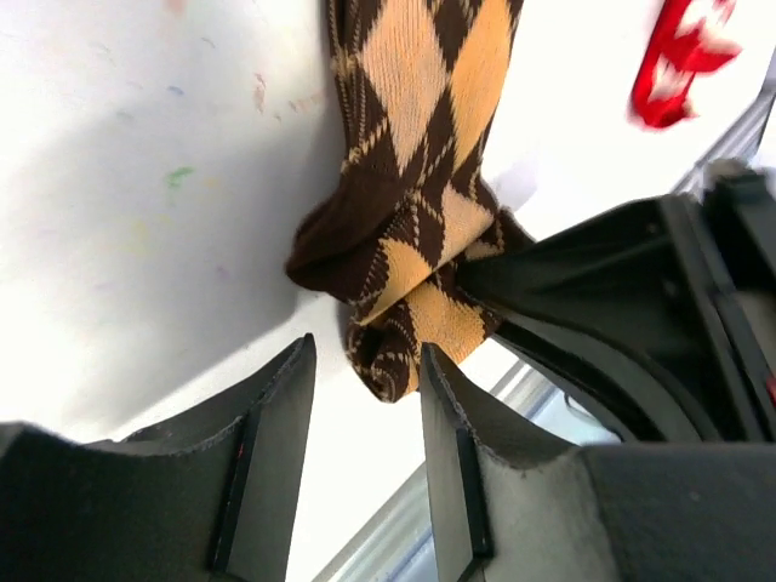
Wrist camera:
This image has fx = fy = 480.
### How far apart sideways are the gripper tips and the brown-tan argyle sock, and in what direction, in cm?
1.5 centimetres right

### Right or left: which way to slide the gripper toward the fabric at pixel [688, 47]?
right

### Tool tip moves 10 centimetres along its heading. Still short of the fabric at pixel [688, 47] afterwards?
yes

